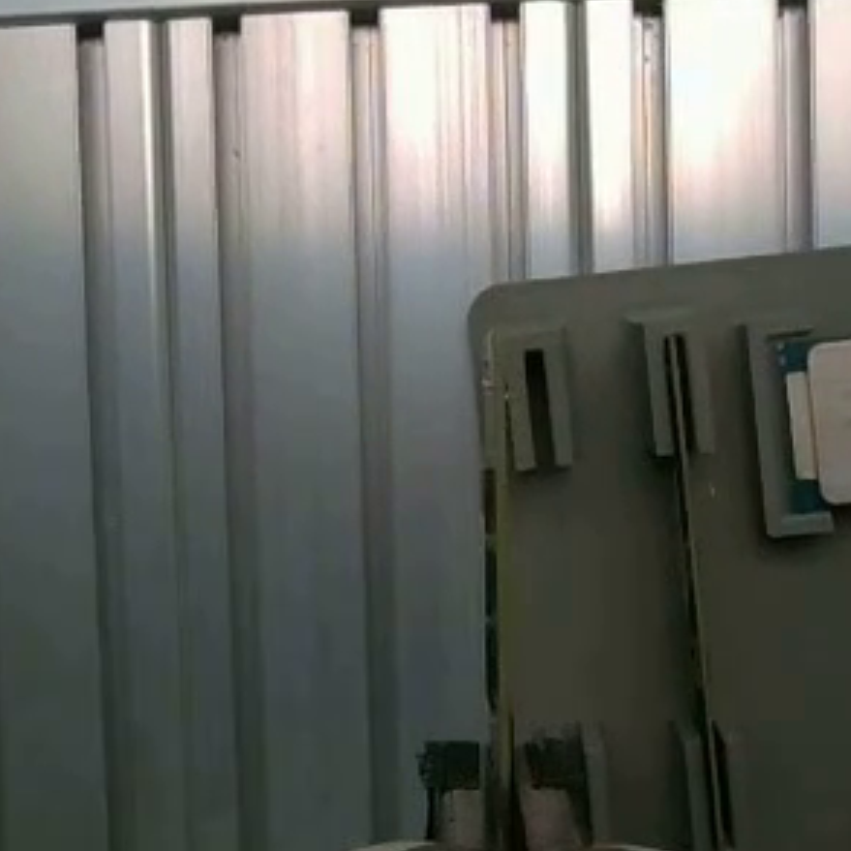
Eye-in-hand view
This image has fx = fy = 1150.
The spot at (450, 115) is 0.0 in above the work surface.
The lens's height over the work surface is 12.7 in.
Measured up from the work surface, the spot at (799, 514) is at 0.7 in.
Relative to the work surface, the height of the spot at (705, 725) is 0.8 in.
